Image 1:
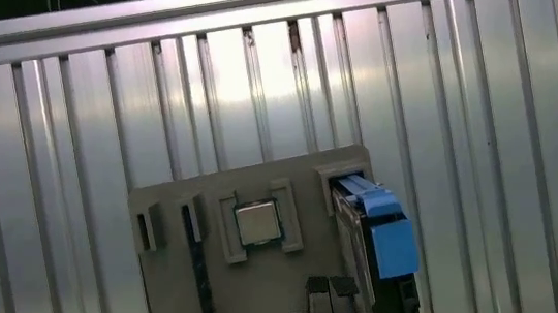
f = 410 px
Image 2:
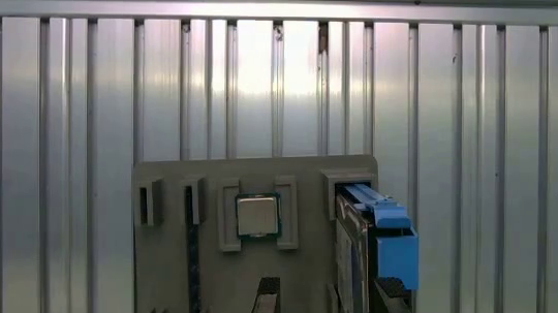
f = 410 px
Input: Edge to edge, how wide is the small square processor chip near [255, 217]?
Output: 3.6 cm
